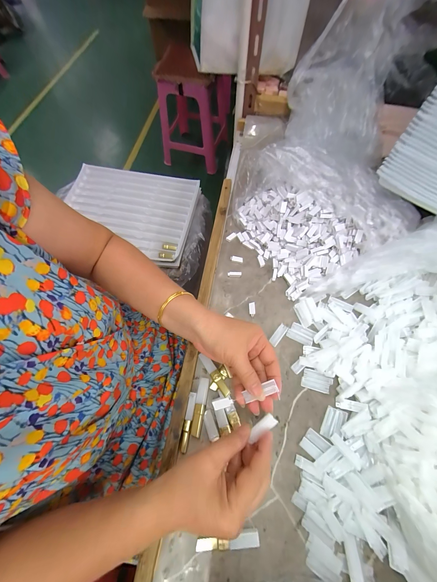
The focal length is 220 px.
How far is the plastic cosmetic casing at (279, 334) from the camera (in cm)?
36.7
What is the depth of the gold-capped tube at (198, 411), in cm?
31.7
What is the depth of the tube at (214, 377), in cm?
33.3
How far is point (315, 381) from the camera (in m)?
0.34
